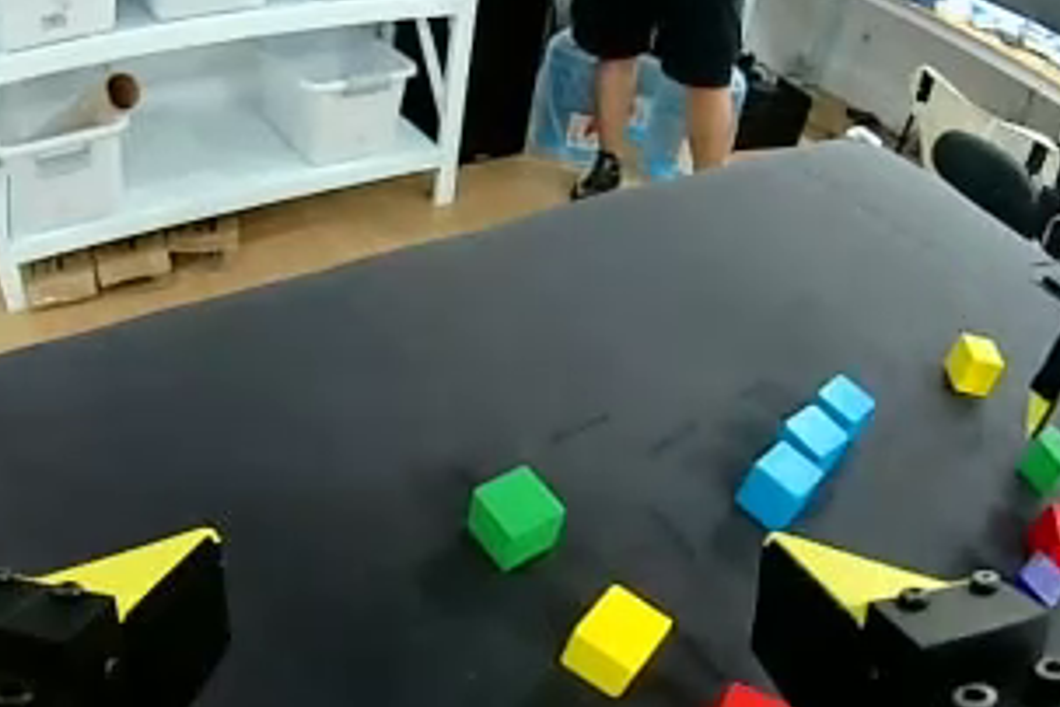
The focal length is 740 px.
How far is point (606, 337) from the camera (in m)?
0.452
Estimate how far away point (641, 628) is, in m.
0.263
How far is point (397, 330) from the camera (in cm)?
43.1
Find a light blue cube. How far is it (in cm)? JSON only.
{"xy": [848, 400], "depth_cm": 38.6}
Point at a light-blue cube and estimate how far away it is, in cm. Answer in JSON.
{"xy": [785, 477], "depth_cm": 33.4}
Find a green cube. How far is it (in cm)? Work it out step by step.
Position in the image: (512, 512)
Opposite edges: (479, 541), (552, 492)
Size in pixels = √((552 - 479)² + (541 - 492)²) = 88 px
Physical size ≈ 3.9 cm
Depth = focal length × physical size / size in pixels = 740 × 3.9 / 88 = 32.8 cm
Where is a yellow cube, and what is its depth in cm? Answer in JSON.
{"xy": [613, 642], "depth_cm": 25.7}
